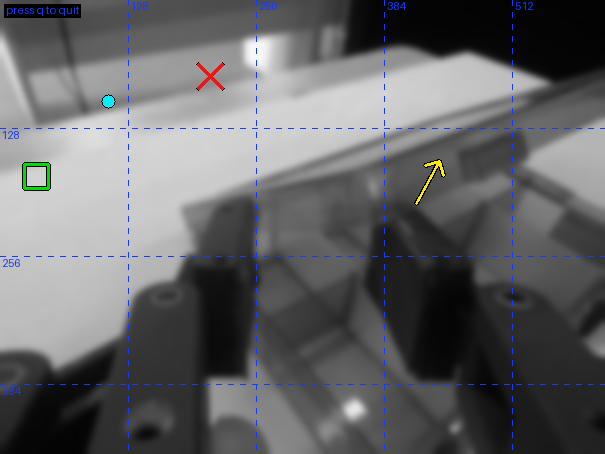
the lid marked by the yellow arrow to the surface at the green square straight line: 29.1 cm
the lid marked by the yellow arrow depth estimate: 9.0 cm
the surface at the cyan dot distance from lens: 187.7 cm
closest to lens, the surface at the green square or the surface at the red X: The surface at the green square
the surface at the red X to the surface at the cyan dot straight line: 55.0 cm
